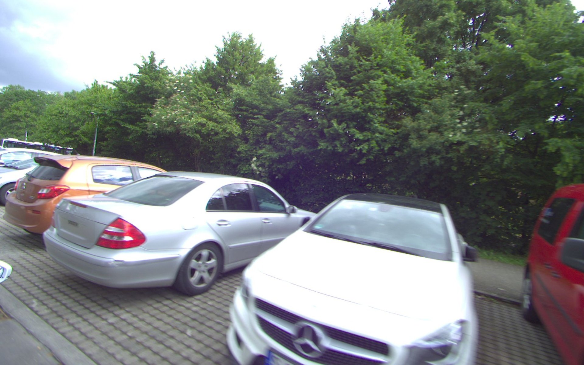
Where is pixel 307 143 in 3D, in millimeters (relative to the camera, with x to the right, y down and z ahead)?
(560, -1735, 11489)

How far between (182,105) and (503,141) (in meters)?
12.7

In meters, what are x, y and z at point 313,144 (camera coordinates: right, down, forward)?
(0.77, -1.71, 11.50)

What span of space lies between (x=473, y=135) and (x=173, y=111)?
12452 mm

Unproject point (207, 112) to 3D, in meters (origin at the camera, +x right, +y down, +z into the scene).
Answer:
(-3.89, -3.41, 13.56)

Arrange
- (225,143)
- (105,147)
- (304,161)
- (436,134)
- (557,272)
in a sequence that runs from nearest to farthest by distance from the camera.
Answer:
(557,272)
(436,134)
(304,161)
(225,143)
(105,147)

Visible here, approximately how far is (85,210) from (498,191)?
35.0 feet

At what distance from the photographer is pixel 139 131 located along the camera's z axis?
15.1 m

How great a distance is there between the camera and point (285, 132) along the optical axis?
39.4 ft

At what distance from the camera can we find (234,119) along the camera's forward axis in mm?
13744

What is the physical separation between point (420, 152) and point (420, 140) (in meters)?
0.38

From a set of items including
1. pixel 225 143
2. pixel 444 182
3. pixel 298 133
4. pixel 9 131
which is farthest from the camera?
pixel 9 131

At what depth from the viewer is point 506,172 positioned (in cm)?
875

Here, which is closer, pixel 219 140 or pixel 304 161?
pixel 304 161

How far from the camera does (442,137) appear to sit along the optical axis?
9007 millimetres

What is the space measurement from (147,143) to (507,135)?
15.6 metres

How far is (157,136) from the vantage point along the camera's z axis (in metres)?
15.5

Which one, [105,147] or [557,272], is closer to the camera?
[557,272]

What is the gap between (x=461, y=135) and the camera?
358 inches

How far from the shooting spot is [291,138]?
11184mm

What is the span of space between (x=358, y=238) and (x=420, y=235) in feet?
2.67

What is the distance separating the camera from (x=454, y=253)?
2.64 metres

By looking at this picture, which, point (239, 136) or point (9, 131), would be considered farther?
point (9, 131)
